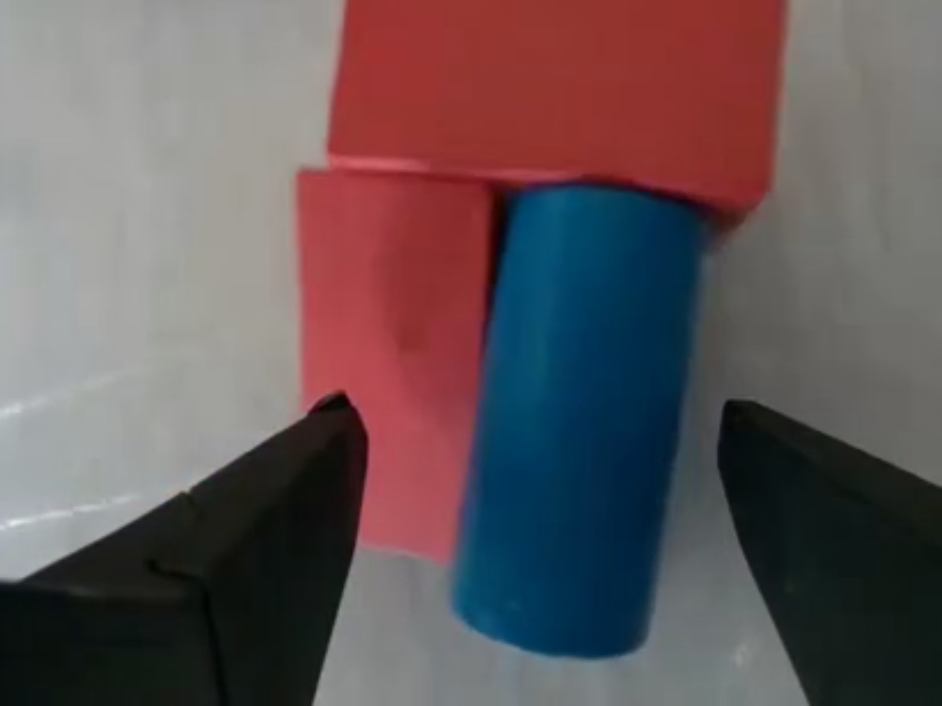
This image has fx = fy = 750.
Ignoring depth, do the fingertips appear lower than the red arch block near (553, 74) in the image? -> Yes
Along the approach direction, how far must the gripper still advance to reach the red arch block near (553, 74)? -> 1.0 centimetres
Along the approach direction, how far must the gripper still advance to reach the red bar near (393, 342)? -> 1.2 centimetres
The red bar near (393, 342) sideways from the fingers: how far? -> Left by 2.4 centimetres
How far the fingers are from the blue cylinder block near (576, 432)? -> 0.9 centimetres
